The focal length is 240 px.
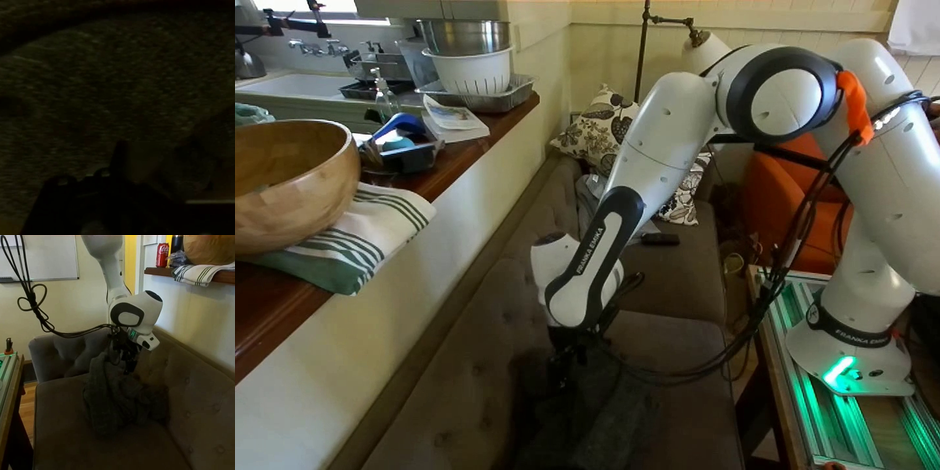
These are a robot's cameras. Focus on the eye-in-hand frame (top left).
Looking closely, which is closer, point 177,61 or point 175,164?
point 177,61

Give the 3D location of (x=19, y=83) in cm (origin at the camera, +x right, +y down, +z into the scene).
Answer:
(-5.6, -2.0, 14.9)

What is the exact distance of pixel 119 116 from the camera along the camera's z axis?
0.158 metres

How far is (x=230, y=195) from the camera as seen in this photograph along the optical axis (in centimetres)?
28.8

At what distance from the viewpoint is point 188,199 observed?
0.908 feet

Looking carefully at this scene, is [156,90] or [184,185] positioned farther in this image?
[184,185]

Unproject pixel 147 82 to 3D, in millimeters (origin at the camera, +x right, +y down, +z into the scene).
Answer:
(19, -22, 149)

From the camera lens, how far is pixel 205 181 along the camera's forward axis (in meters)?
0.273

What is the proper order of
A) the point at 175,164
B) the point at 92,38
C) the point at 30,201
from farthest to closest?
the point at 175,164
the point at 30,201
the point at 92,38

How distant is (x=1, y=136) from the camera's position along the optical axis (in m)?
0.169

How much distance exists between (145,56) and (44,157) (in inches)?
3.77

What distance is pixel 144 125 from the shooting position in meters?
0.159

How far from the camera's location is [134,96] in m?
0.152

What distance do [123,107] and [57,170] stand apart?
6.6cm

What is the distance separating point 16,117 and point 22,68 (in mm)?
35

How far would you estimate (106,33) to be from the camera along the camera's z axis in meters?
0.143

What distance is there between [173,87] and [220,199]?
0.209 meters

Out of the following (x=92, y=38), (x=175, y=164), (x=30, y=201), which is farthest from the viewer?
(x=175, y=164)

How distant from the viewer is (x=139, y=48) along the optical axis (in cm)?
14.4

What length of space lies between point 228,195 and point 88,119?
0.226 metres

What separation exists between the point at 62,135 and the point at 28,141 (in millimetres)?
22

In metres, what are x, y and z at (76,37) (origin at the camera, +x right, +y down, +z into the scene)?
(-0.023, -0.047, 0.144)
